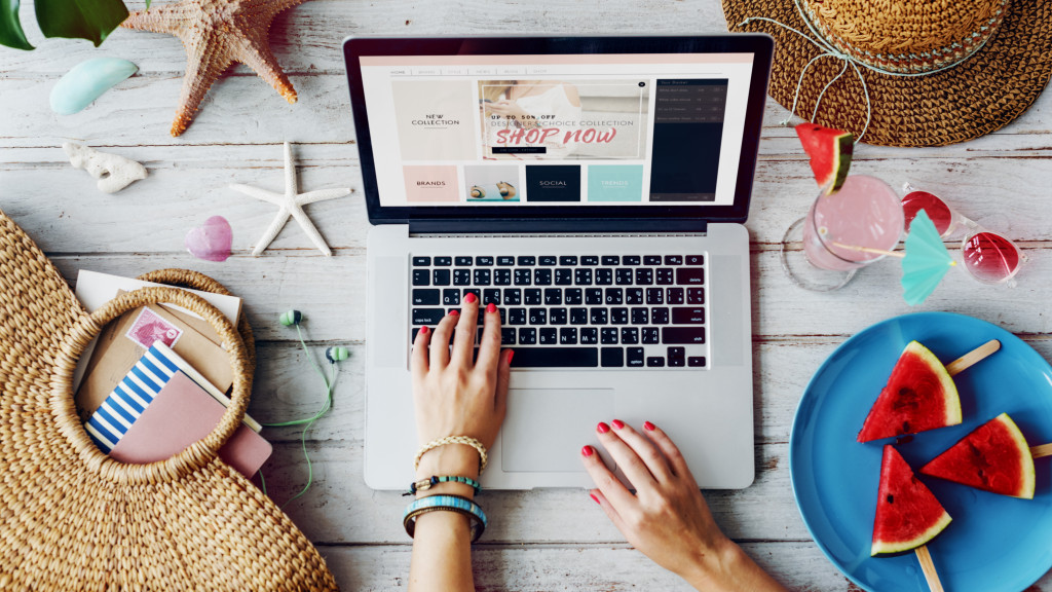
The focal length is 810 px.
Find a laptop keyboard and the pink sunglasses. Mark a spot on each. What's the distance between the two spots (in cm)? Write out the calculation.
Laptop keyboard: at (576, 306), depth ≈ 75.0 cm
Pink sunglasses: at (975, 242), depth ≈ 77.2 cm
Offset in the image plane ≈ 38.5 cm
Depth offset = 77.2 - 75.0 = 2.2 cm
Straight-line distance = sqrt(offset in the image plane^2 + depth offset^2) = sqrt(38.5^2 + 2.2^2) = 38.6 cm
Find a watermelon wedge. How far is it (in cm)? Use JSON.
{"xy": [989, 460], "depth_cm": 70.2}
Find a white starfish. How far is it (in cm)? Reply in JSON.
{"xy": [291, 207], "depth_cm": 78.6}
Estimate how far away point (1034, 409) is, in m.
0.716
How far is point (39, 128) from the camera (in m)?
0.810
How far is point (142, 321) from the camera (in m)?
0.751
